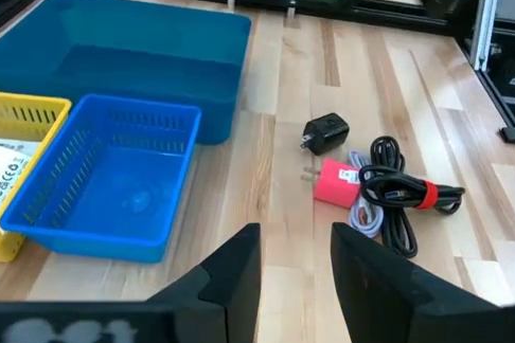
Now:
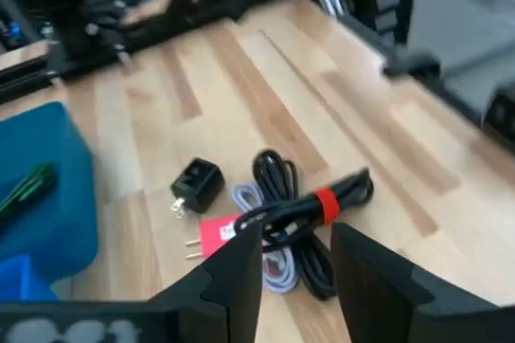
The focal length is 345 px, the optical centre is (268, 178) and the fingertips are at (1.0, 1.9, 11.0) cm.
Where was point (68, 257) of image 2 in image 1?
[212, 128]
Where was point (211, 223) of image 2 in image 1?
[332, 163]
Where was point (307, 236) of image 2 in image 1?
[399, 209]
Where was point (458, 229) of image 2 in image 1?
[512, 268]
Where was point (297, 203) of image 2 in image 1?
[410, 179]
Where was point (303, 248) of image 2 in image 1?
[395, 214]
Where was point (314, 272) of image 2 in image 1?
[397, 234]
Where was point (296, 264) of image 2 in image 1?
[383, 222]
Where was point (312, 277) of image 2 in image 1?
[394, 237]
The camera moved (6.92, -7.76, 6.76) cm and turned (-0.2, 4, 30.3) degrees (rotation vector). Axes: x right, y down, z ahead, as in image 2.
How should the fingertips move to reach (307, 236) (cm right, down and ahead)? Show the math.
Same point in image 1: (399, 209)
Lens distortion: small
Corrected for the turn = (399, 209) rotated by (0.2, -4, -30.3) degrees = (371, 145)
Shift in y = 145 − 236 = -91 px
Pixels from centre = 145 − 178 = -33 px
Depth = (focal length × move down − pixels from centre × move ahead) / shift = (345 × (-7.76) − (-33) × 6.76) / (-91) = (-2677.2 − (-223.08)) / (-91) = -2454.12 / (-91) = 27.0 cm
Right of the camera = (x − centre x) × depth / focal length = (307 − 268) × 27.0 / 345 = 3.1 cm
Down from the camera = (y − centre y) × depth / focal length = (236 − 178) × 27.0 / 345 = 4.5 cm
From the fingertips = (right, down, depth) − fingertips = (3.1, 4.5, 27.0) − (1.0, 1.9, 11.0) = (2.1, 2.6, 16.0) cm
Would closing now pinch that exact spot? no
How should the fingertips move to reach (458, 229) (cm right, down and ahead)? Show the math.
Same point in image 1: (512, 268)
Lens distortion: small
Corrected for the turn = (512, 268) rotated by (0.2, -4, -30.3) degrees = (489, 140)
Shift in y = 140 − 229 = -89 px
Pixels from centre = 140 − 178 = -38 px
Depth = (focal length × move down − pixels from centre × move ahead) / shift = (345 × (-7.76) − (-38) × 6.76) / (-89) = (-2677.2 − (-256.88)) / (-89) = -2420.32 / (-89) = 27.2 cm
Right of the camera = (x − centre x) × depth / focal length = (458 − 268) × 27.2 / 345 = 15.0 cm
Down from the camera = (y − centre y) × depth / focal length = (229 − 178) × 27.2 / 345 = 4.0 cm
From the fingertips = (right, down, depth) − fingertips = (15.0, 4.0, 27.2) − (1.0, 1.9, 11.0) = (14.0, 2.1, 16.2) cm
Would closing now pinch that exact spot? no
